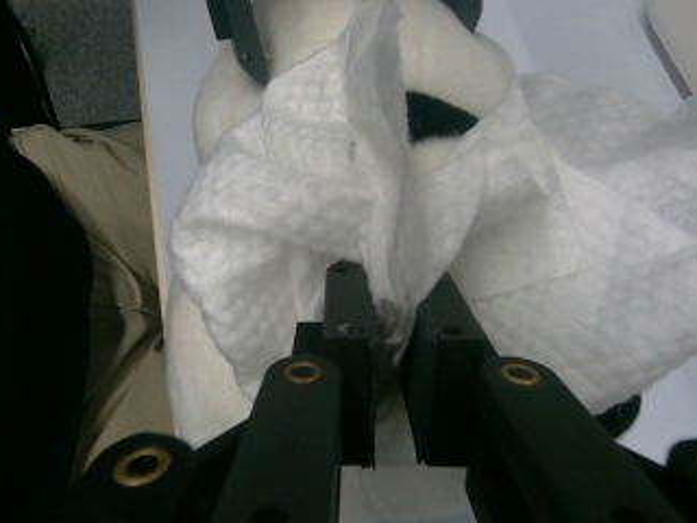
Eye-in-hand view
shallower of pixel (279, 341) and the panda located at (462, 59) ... pixel (279, 341)
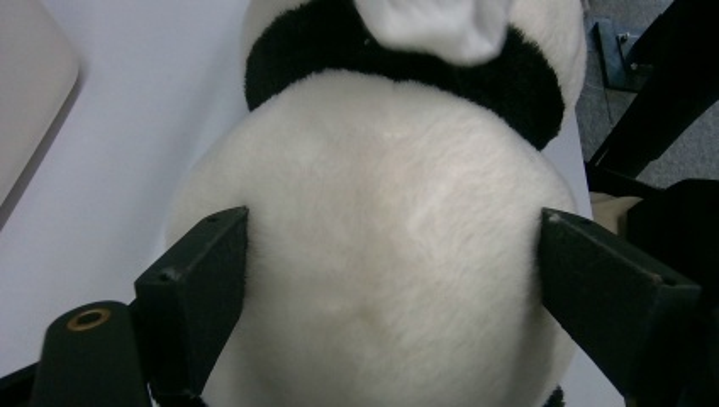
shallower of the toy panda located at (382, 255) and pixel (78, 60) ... toy panda located at (382, 255)
